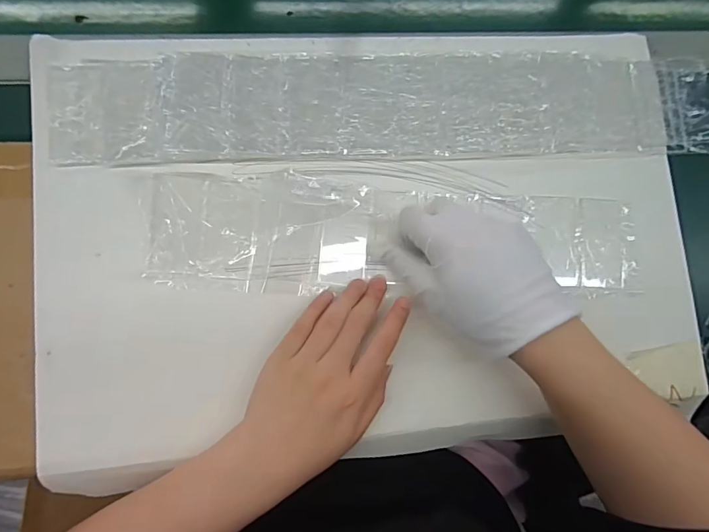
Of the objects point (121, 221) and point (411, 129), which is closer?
point (121, 221)

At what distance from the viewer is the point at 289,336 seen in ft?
1.009

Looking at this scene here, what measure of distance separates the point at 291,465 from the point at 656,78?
1.556ft

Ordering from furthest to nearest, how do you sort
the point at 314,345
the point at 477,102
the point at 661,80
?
the point at 661,80
the point at 477,102
the point at 314,345

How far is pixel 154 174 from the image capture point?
0.324 m

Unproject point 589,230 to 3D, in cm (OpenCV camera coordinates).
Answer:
(20.7, -3.1, 38.2)

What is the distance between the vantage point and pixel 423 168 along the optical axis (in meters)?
0.367

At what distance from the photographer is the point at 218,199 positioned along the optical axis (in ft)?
1.102

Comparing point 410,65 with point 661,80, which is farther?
point 661,80

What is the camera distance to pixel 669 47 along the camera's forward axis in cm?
58.7

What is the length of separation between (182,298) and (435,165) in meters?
0.240

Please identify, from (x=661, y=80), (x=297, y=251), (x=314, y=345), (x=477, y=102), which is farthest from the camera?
(x=661, y=80)

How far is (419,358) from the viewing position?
0.345 m

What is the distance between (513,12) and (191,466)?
1.587 ft

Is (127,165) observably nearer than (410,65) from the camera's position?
Yes

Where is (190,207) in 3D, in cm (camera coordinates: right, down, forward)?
(-13.3, -4.7, 33.0)

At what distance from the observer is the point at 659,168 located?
1.330 ft

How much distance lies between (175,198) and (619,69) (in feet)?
1.366

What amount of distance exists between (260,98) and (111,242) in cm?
16.7

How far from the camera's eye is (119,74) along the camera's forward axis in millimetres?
329

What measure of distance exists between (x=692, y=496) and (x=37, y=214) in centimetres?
49.8

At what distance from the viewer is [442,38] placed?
0.390 meters

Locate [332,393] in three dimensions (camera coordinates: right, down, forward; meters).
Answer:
(-0.017, 0.089, 0.290)
